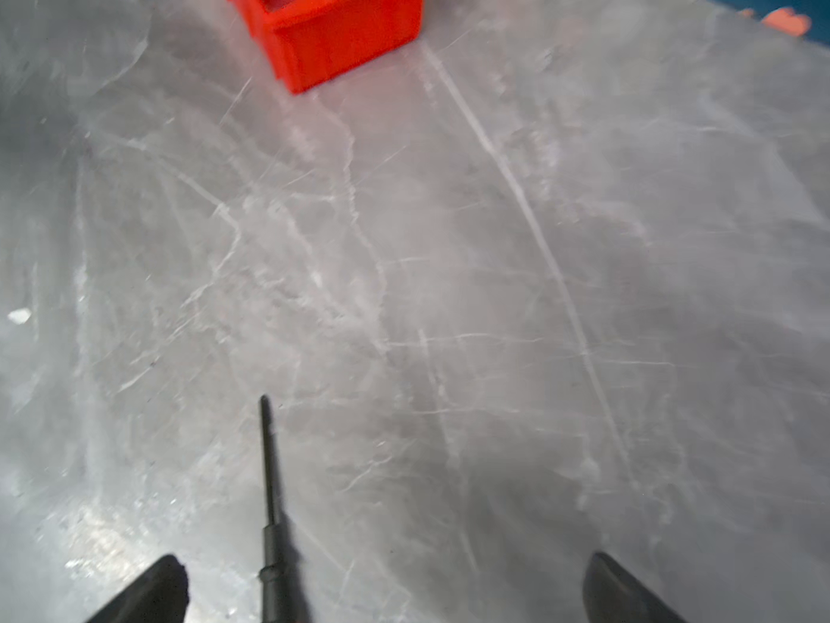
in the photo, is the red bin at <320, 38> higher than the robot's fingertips yes
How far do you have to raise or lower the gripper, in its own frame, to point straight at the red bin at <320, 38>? up: 5.7 inches
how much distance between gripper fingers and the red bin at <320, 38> ~12.2 inches
